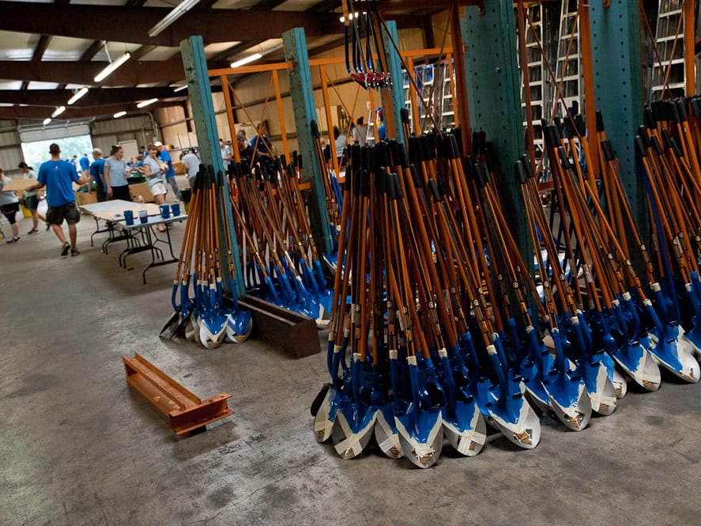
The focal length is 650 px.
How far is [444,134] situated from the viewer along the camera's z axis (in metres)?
3.09

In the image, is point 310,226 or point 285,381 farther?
point 310,226

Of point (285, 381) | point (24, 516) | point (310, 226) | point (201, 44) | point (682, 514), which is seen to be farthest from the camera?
point (310, 226)

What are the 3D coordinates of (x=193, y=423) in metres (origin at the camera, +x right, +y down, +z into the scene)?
(-0.84, 0.86, 3.48)

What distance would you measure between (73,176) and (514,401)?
888cm

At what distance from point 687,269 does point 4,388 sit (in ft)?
14.9

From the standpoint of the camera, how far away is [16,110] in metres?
24.4

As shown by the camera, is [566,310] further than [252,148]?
No

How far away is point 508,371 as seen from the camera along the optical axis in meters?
2.95

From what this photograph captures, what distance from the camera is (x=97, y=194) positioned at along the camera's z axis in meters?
13.7

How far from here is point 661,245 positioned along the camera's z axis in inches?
137

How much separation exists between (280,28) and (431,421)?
11965 mm

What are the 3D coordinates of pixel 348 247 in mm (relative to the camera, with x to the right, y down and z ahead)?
(-11, -74, 3026)

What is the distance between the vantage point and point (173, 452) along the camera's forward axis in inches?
129

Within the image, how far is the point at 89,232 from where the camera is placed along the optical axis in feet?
44.6

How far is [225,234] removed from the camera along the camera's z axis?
5234mm

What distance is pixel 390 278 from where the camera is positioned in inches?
113

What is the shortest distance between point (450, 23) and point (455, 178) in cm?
85

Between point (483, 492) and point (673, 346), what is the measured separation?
143cm

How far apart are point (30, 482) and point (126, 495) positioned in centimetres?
62

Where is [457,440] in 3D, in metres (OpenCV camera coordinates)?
(0.46, 0.77, 2.77)

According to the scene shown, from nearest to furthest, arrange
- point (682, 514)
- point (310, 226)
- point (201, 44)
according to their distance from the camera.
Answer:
point (682, 514), point (201, 44), point (310, 226)

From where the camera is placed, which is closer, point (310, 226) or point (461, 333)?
point (461, 333)
